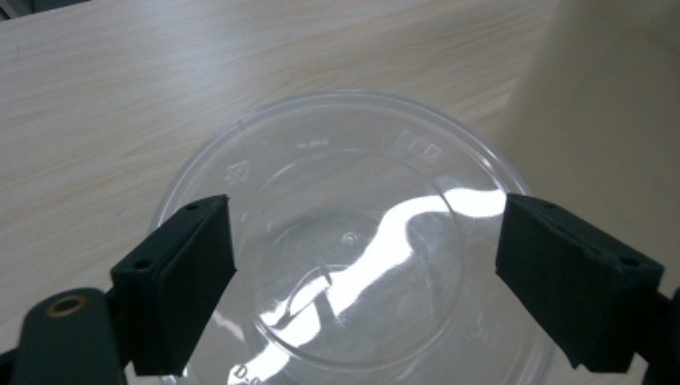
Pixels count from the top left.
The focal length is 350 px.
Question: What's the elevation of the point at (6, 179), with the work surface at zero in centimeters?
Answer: 0.0 cm

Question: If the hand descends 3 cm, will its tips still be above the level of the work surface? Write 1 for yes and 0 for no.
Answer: 1

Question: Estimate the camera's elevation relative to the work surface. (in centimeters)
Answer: 16.4 cm

